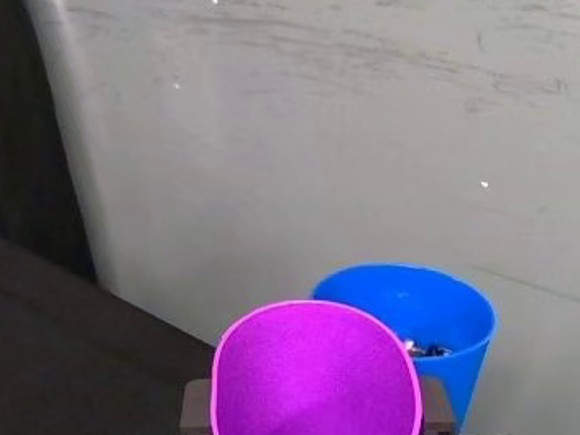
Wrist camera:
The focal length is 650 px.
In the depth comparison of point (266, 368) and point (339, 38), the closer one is point (266, 368).
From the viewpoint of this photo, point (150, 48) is 80.1 cm away.
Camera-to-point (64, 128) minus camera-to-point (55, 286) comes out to 43.3 cm.
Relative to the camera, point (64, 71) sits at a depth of 94.2 cm.
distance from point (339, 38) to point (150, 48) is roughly 29.5 cm
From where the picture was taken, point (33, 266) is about 58.1 cm away.
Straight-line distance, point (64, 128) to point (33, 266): 46.1 cm.
